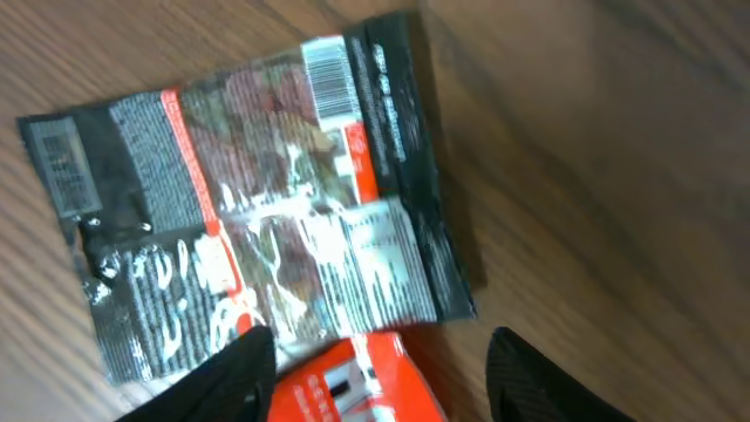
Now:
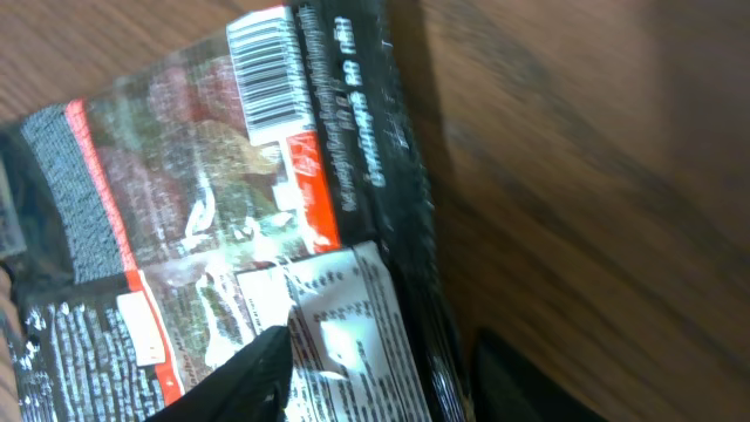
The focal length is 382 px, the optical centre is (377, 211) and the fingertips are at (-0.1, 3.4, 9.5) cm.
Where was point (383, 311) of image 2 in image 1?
[405, 240]
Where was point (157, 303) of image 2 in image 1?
[232, 244]
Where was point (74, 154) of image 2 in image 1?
[164, 131]
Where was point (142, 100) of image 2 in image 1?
[229, 94]
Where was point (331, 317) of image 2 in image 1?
[372, 245]
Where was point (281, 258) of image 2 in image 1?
[338, 207]
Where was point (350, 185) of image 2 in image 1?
[385, 158]
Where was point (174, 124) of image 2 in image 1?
[257, 113]
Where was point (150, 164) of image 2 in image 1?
[236, 141]
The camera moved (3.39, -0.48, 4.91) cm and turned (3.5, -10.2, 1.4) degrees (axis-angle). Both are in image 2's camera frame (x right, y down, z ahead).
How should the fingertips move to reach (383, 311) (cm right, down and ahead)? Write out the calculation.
Match in image 1: (405, 240)
Lens distortion: small
Corrected for the turn = (405, 240) rotated by (-3.5, 10.2, -1.4) degrees = (476, 263)
Shift in x = 476 - 383 = 93 px
Pixels from centre = 476 - 377 = 99 px
Depth = (focal length * move right - pixels from centre * move ahead) / shift = (382 * 3.39 - 99 * 4.91) / 93 = (1294.98 - 486.09) / 93 = 808.89 / 93 = 8.7 cm
Right of the camera = (x - centre x) * depth / focal length = (383 - 377) * 8.7 / 382 = 0.1 cm
Down from the camera = (y - centre y) * depth / focal length = (311 - 211) * 8.7 / 382 = 2.3 cm
Offset = (right, down, depth) - fingertips = (0.1, 2.3, 8.7) - (-0.1, 3.4, 9.5) = (0.2, -1.1, -0.8) cm
If I closed now, would that point be between the fingertips? maybe
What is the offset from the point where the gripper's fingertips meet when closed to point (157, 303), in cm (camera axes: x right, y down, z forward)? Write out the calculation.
Match in image 1: (232, 244)
Lens distortion: small
Corrected for the turn = (232, 244) rotated by (-3.5, 10.2, -1.4) degrees = (306, 268)
Shift in x = 306 - 157 = 149 px
Pixels from centre = 306 - 377 = -71 px
Depth = (focal length * move right - pixels from centre * move ahead) / shift = (382 * 3.39 - (-71) * 4.91) / 149 = (1294.98 - (-348.61)) / 149 = 1643.59 / 149 = 11.0 cm
Right of the camera = (x - centre x) * depth / focal length = (157 - 377) * 11.0 / 382 = -6.3 cm
Down from the camera = (y - centre y) * depth / focal length = (303 - 211) * 11.0 / 382 = 2.6 cm
Offset = (right, down, depth) - fingertips = (-6.3, 2.6, 11.0) - (-0.1, 3.4, 9.5) = (-6.2, -0.8, 1.5) cm
If I closed now, would that point be between the fingertips? no
